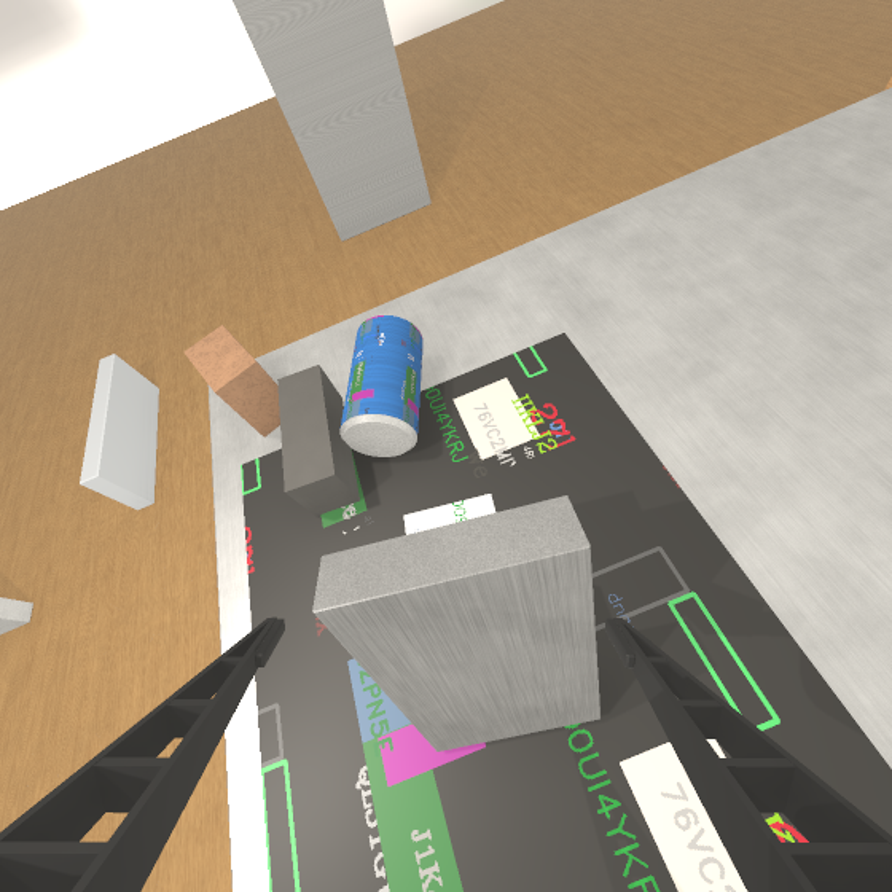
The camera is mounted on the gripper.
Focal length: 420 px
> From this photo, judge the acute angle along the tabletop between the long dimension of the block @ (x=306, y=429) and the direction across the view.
74 degrees
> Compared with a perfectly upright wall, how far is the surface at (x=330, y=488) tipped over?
0 degrees
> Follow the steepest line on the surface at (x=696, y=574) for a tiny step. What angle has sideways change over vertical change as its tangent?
90 degrees
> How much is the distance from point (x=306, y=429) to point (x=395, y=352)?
4.0 inches
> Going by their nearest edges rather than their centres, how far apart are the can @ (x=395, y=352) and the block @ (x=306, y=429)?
0.2 inches
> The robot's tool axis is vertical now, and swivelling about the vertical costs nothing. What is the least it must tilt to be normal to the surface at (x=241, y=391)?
90 degrees
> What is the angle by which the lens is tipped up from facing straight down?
33 degrees
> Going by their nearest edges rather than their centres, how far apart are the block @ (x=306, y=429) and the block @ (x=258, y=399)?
0.4 inches
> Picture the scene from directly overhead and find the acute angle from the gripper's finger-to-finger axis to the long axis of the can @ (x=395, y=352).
89 degrees
